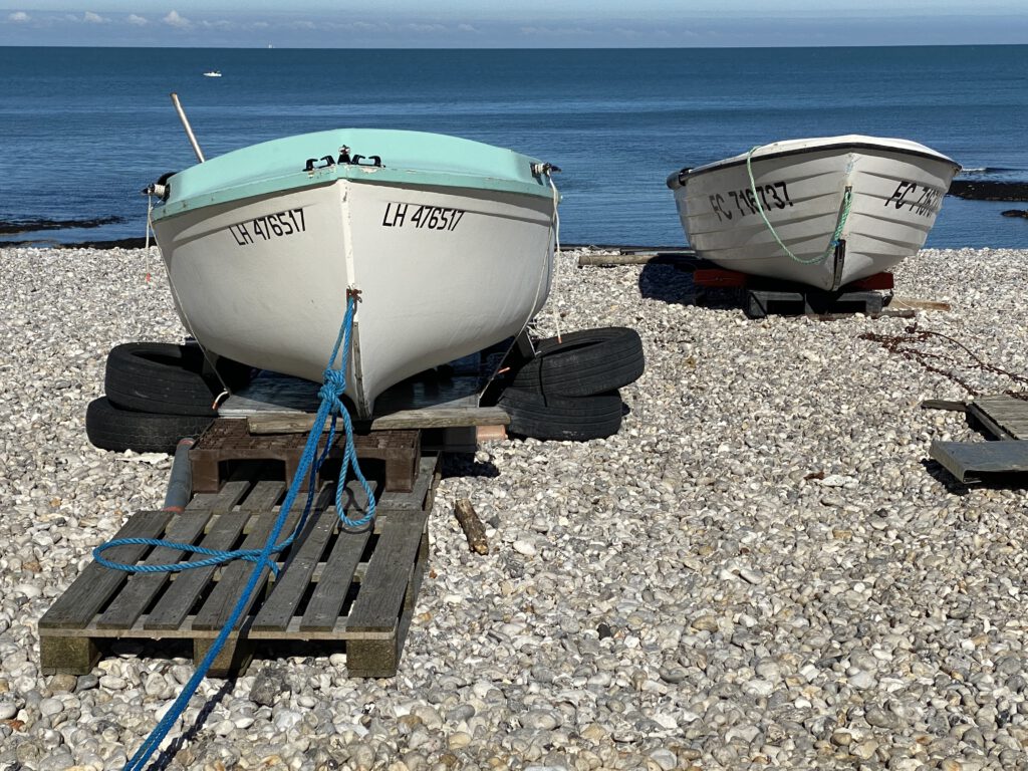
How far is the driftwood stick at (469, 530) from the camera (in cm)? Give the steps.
Edge pixels: (459, 498), (485, 555)
Physical span ≈ 33.0 cm
Span in pixels = sqrt((485 - 459)^2 + (555 - 498)^2) = 63 px
Focal length ≈ 1120 px
Depth = focal length * physical span / span in pixels = 1120 * 33.0 / 63 = 586.7 cm
